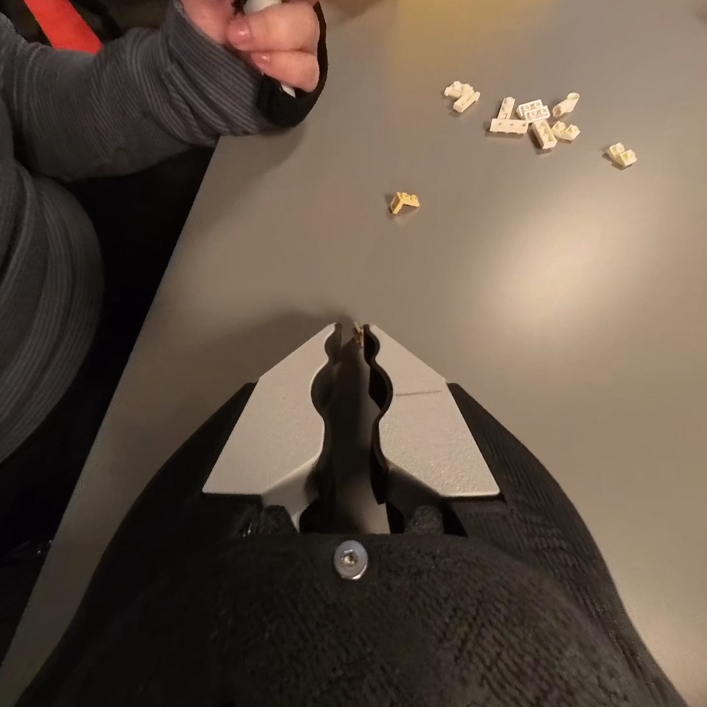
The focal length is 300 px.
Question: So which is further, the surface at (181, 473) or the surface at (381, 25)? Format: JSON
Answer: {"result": "surface at (381, 25)"}

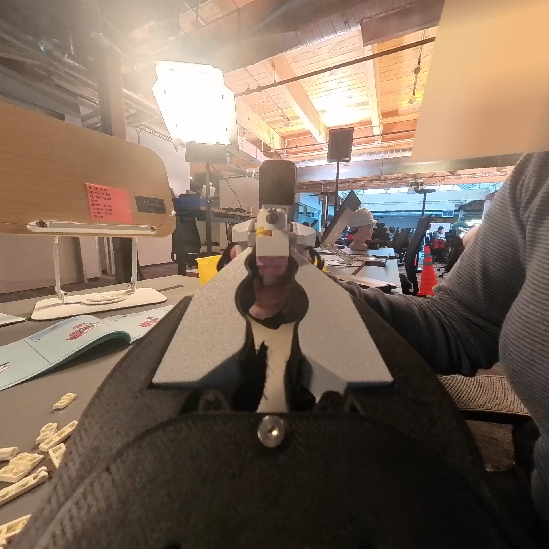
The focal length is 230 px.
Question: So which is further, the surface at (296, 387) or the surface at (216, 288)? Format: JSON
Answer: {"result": "surface at (296, 387)"}

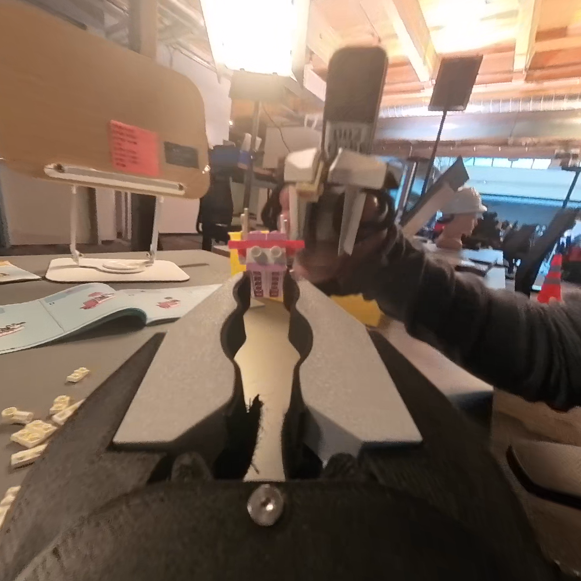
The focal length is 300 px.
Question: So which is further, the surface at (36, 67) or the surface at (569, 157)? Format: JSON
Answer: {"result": "surface at (569, 157)"}

